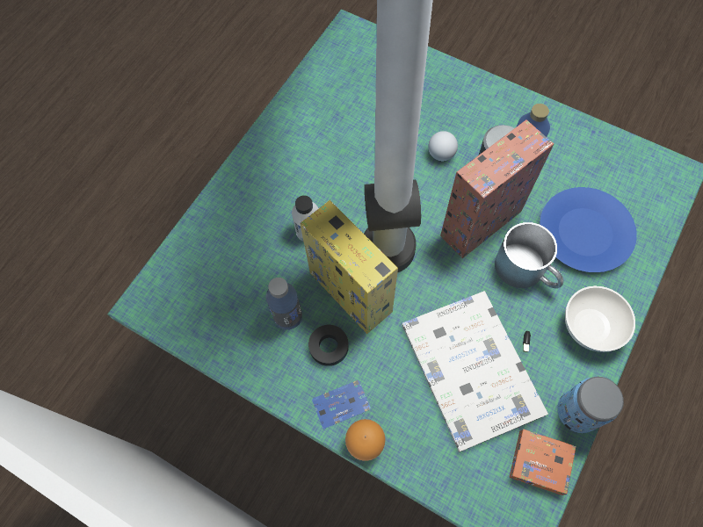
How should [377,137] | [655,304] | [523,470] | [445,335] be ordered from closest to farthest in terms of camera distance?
[377,137]
[523,470]
[445,335]
[655,304]

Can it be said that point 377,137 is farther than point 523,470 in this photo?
No

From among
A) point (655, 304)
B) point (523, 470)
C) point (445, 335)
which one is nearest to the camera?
point (523, 470)

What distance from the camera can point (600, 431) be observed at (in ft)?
5.486

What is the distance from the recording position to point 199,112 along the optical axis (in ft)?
6.904

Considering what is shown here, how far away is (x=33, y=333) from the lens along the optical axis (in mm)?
1808

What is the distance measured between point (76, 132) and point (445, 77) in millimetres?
1335

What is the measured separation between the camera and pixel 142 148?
6.731ft

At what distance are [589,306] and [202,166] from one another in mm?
1331

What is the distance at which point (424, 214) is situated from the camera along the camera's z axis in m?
1.199

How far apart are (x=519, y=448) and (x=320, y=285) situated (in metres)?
0.434

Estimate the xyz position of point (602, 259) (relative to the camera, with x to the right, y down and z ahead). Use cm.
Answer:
(45.4, -0.7, 114.5)

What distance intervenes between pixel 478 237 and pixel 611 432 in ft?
2.851

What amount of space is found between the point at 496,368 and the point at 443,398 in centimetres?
10.5

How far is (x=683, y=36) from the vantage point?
2.197 metres

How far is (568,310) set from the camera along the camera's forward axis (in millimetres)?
1089

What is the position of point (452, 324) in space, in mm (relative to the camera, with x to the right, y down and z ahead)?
(174, 106, 1099)

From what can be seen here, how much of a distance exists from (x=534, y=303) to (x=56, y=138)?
1672 millimetres

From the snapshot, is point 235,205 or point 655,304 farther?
point 655,304

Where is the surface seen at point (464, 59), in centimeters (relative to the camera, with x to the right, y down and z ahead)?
(38.8, -70.1, 217.4)

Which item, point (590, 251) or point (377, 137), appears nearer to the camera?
point (377, 137)

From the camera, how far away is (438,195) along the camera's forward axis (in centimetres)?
121.5

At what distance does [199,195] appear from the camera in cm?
122.5
